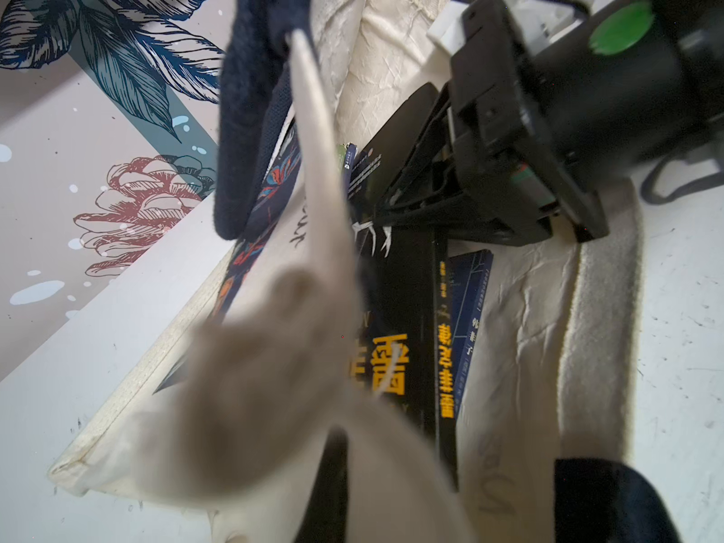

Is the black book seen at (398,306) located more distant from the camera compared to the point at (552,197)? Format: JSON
{"answer": true}
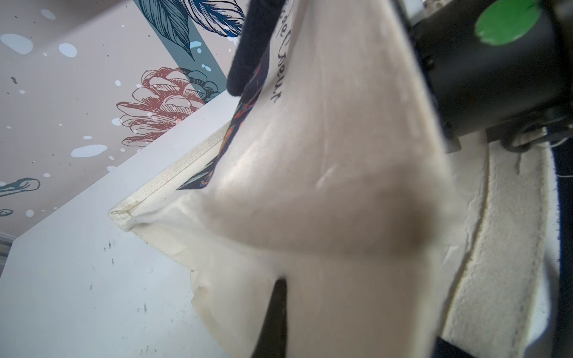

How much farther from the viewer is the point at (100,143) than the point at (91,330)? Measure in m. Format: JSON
{"answer_m": 0.209}
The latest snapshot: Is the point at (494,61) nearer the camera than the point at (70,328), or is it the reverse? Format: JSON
{"answer": "point at (494,61)"}
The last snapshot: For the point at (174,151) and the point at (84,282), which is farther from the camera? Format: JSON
{"answer": "point at (174,151)"}
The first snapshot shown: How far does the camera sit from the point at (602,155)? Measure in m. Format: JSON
{"answer_m": 0.110}
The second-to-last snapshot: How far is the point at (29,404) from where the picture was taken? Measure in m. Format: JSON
{"answer_m": 0.388}
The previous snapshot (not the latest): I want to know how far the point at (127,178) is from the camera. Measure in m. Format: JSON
{"answer_m": 0.488}
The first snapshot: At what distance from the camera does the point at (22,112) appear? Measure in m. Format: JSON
{"answer_m": 0.383}
